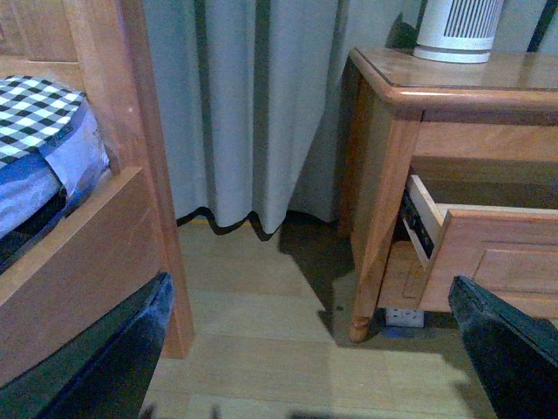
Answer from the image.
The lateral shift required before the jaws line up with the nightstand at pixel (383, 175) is 14 centimeters right.
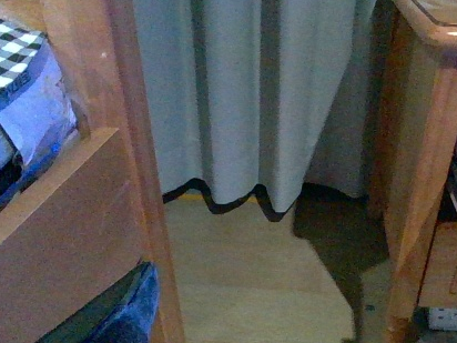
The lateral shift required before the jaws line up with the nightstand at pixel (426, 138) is 14 centimeters right.
